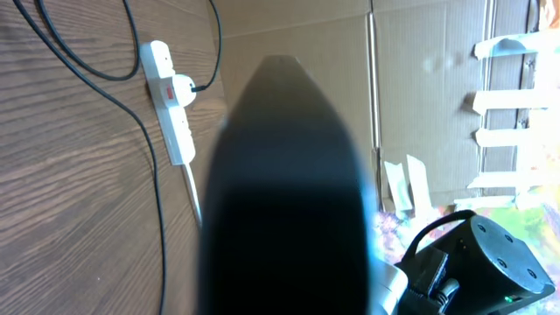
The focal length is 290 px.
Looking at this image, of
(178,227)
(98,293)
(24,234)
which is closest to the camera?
(24,234)

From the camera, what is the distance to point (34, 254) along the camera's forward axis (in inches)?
9.68

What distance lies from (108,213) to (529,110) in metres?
1.028

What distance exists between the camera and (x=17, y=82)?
0.818 feet

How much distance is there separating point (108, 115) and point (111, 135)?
2.4 cm

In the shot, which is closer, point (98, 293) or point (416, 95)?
point (98, 293)

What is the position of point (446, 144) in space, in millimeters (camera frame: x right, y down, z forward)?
(495, -40, 842)

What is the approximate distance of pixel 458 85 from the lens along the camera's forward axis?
0.786m

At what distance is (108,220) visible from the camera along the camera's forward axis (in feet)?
1.101

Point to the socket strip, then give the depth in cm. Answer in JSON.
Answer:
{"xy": [168, 97], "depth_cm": 44.0}

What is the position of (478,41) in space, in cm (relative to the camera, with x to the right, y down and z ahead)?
(52.5, -31.0, 74.6)

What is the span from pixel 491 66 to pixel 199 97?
0.772 m

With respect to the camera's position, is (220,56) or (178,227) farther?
(220,56)

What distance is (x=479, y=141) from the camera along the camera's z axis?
0.828 metres

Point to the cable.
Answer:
[159, 220]

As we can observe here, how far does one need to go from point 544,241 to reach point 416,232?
39.9 cm

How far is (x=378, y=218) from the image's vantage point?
3.080ft

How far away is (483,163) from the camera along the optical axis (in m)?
0.847

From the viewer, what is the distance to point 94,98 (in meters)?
0.337
